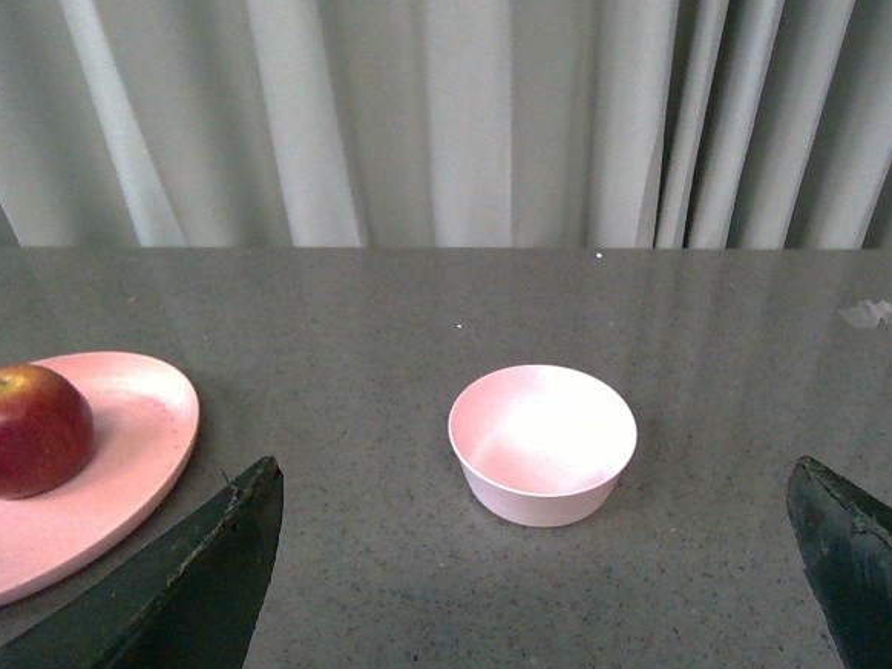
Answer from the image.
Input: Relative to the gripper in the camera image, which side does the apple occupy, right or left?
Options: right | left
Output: left
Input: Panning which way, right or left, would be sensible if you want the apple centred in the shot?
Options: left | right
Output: left
